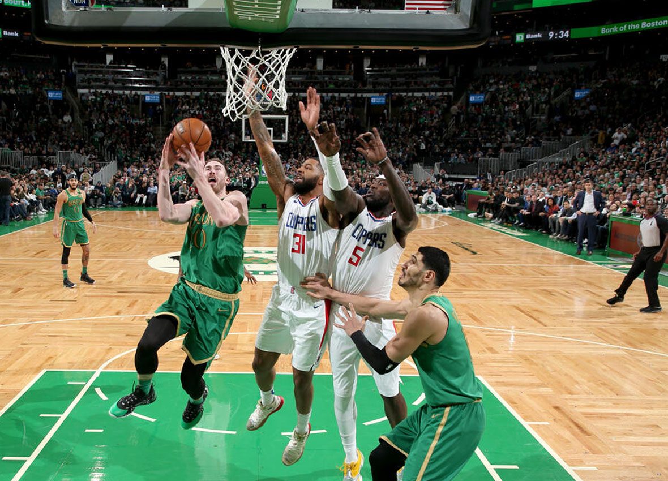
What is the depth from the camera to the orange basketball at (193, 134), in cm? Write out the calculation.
Edge pixels: (171, 136), (211, 136)
Actual size parallel to the image plane ≈ 28.6 cm
Size in the image = 211 − 171 = 40 px
Focal length ≈ 590 px
Distance = focal length × actual size / size in the image = 590 × 28.6 / 40 = 421.9 cm
